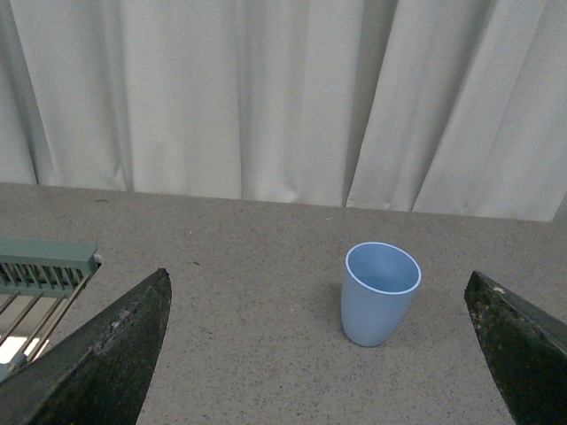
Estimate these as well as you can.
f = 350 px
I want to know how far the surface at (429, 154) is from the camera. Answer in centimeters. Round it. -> Around 62 centimeters.
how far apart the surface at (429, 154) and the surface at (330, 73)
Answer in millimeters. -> Around 227 millimeters.
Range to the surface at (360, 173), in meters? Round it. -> The camera is 0.62 meters from the surface at (360, 173).
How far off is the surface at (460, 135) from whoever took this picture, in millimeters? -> Approximately 573 millimeters.
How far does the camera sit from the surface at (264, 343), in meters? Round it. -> That's 0.40 meters.
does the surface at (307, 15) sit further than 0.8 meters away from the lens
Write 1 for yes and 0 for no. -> 0
